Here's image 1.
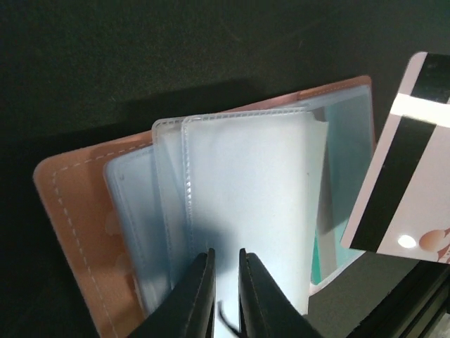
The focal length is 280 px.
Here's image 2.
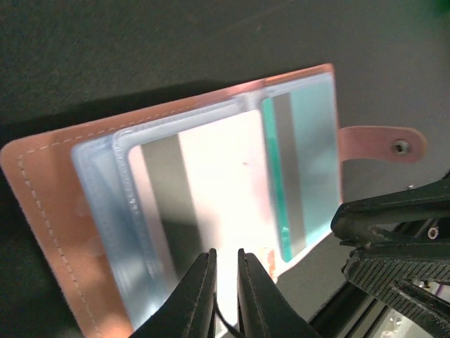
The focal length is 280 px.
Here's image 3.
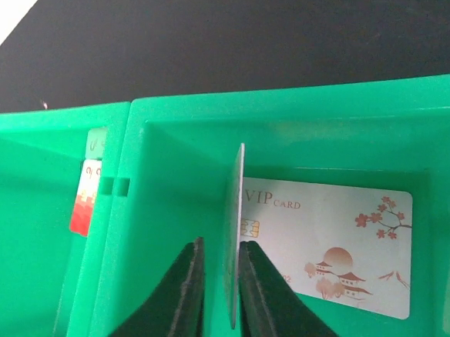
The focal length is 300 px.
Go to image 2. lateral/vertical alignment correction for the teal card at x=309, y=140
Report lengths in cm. 4.1 to the right / 2.4 up
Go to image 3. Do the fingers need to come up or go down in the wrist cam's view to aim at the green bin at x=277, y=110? up
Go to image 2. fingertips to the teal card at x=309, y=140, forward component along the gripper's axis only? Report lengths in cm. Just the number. 6.2
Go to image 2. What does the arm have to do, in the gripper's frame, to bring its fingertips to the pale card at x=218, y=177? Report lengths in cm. 0.4 to the left / 2.5 up / 1.9 forward
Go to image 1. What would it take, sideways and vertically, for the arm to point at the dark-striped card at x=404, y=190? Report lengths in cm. 6.7 to the right / 1.9 up
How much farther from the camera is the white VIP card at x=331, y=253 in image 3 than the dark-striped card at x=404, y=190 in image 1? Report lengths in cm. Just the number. 3.8
